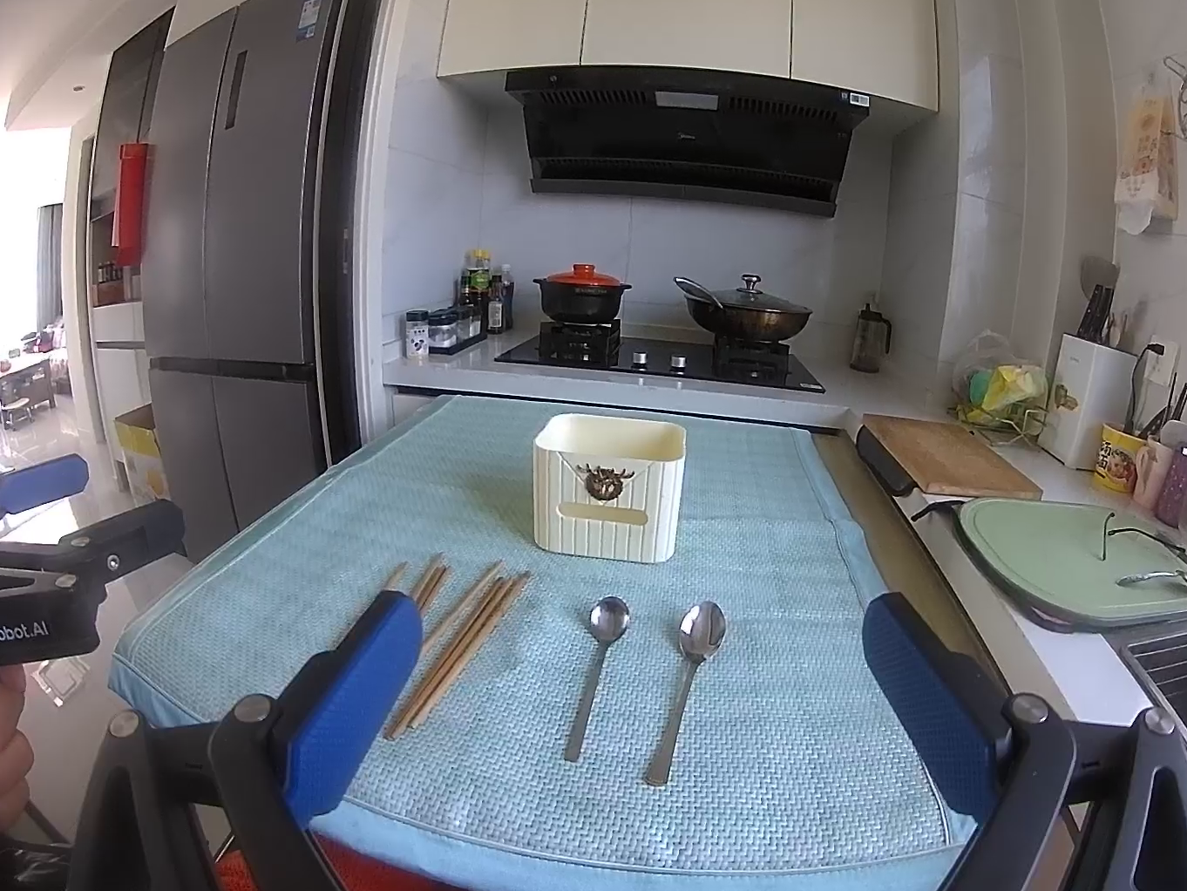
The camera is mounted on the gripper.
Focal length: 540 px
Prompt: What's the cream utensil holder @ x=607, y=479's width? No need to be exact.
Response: 16 centimetres

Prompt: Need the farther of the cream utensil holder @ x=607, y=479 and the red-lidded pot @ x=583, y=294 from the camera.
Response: The red-lidded pot, I'd say.

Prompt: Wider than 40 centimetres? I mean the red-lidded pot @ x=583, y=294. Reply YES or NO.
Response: NO

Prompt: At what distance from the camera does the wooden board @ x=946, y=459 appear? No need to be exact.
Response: Maybe 74 centimetres.

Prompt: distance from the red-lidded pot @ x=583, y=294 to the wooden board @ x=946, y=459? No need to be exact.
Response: ~90 centimetres

